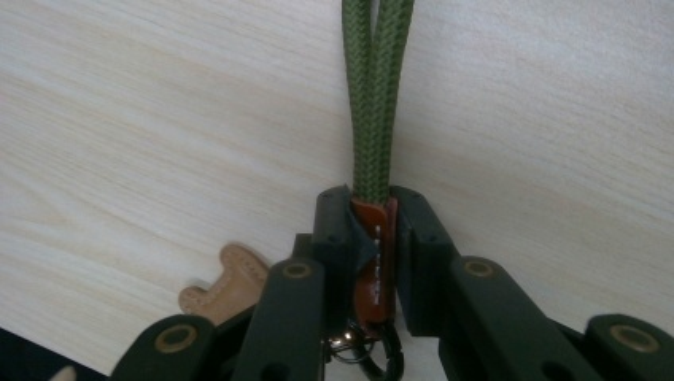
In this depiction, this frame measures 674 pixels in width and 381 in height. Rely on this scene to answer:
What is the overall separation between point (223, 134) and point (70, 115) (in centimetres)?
6.3

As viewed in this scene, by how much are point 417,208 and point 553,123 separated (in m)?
0.06

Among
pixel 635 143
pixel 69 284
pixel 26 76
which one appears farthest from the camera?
pixel 69 284

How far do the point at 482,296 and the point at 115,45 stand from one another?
0.14m

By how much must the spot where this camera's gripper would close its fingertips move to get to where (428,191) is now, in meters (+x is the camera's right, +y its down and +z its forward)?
(0.023, -0.006, 0.009)

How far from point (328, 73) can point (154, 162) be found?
0.07 meters

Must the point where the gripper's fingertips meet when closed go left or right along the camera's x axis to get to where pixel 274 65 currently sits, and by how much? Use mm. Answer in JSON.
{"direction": "left", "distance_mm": 30}

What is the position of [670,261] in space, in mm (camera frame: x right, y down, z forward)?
(111, 24, 115)

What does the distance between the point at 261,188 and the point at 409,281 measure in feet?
0.24

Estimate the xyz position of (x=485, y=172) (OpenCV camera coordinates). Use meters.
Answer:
(0.050, -0.006, 0.116)

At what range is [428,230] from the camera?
76 millimetres

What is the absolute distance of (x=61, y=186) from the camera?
0.14 metres

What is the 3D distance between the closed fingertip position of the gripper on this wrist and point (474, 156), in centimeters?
4.2

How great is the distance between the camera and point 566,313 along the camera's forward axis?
12.4cm

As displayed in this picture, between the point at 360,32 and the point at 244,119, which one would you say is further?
the point at 244,119

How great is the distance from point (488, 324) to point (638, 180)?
0.10 m

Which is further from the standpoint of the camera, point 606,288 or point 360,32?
point 606,288

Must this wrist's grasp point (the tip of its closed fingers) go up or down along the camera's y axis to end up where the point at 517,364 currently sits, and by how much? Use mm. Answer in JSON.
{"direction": "down", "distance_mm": 17}

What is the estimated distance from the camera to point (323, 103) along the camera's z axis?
0.12 m

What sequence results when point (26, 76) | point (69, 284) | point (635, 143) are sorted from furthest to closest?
point (69, 284) > point (26, 76) > point (635, 143)

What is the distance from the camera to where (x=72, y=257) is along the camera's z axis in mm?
150

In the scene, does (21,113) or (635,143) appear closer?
(635,143)

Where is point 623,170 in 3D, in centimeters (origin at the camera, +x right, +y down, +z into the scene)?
(9.2, -0.6, 11.0)

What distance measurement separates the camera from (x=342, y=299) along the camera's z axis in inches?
2.94

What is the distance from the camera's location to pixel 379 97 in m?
0.08

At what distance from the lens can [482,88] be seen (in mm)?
110

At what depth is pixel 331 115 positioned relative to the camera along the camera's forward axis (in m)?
0.12
